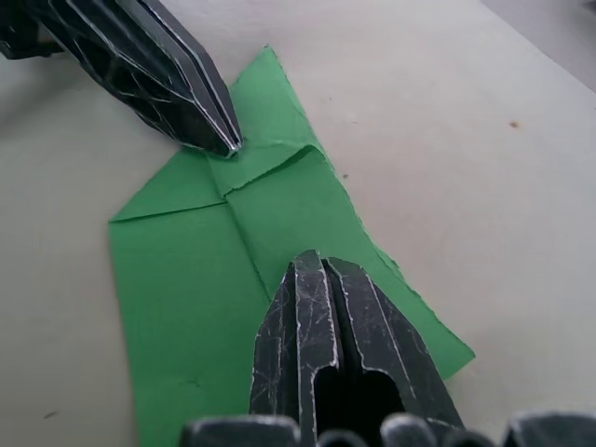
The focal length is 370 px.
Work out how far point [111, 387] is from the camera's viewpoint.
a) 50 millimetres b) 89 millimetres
b
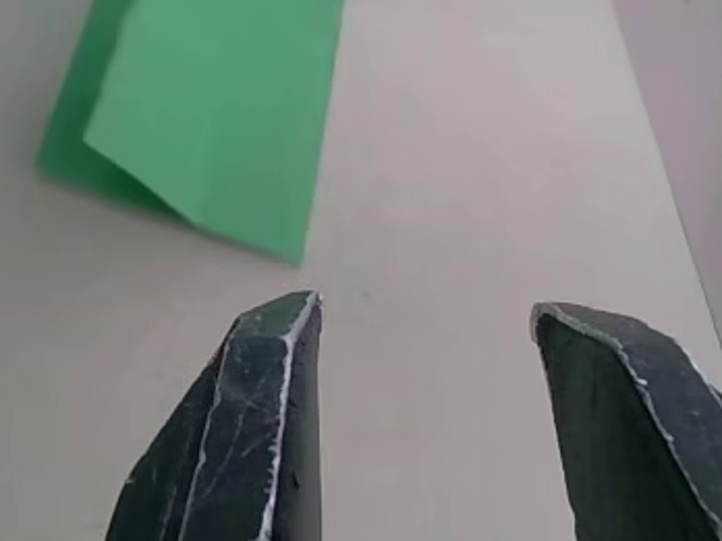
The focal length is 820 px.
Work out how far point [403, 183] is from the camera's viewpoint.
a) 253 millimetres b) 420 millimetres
a
